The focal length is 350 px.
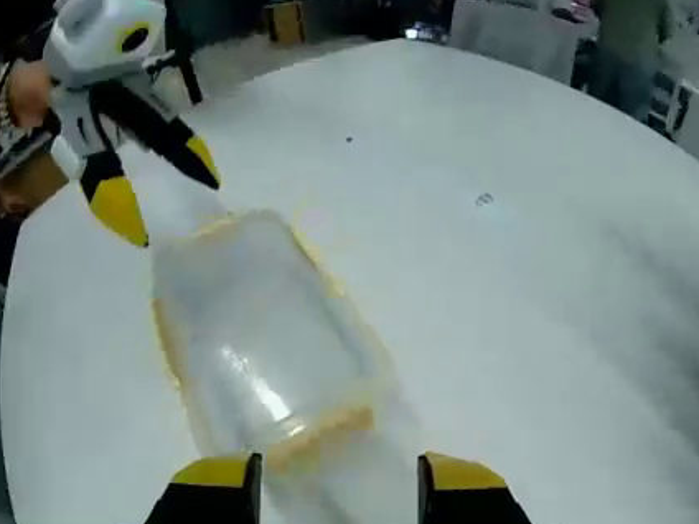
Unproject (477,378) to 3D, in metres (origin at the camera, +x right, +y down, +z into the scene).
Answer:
(0.092, 0.081, 0.228)

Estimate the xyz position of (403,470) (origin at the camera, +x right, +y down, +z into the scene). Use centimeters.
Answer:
(3.6, 13.1, 19.1)

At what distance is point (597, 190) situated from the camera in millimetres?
367

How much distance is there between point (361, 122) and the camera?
1.690ft

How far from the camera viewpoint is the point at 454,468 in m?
0.091

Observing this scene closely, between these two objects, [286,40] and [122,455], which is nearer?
[122,455]

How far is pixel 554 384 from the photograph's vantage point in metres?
0.215

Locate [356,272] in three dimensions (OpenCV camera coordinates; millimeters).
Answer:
(7, 9, 307)

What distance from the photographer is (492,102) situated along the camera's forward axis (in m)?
0.555

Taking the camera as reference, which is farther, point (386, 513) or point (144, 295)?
point (144, 295)

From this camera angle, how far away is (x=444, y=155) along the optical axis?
42.8cm

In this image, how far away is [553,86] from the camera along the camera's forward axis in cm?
65.6

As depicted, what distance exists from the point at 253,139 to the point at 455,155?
312 mm

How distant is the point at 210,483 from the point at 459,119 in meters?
0.560

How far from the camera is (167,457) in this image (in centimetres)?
20.5

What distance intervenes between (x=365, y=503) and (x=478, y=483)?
0.433ft

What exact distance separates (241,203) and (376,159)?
0.177m

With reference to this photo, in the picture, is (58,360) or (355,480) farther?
(58,360)

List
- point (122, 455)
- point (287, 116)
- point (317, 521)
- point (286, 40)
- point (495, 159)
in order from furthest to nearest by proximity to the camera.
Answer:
1. point (286, 40)
2. point (287, 116)
3. point (495, 159)
4. point (122, 455)
5. point (317, 521)

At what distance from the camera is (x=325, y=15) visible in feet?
13.950

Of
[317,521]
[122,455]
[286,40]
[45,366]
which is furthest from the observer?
[286,40]

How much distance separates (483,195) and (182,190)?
0.396m

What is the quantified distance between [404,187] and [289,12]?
527.7 cm
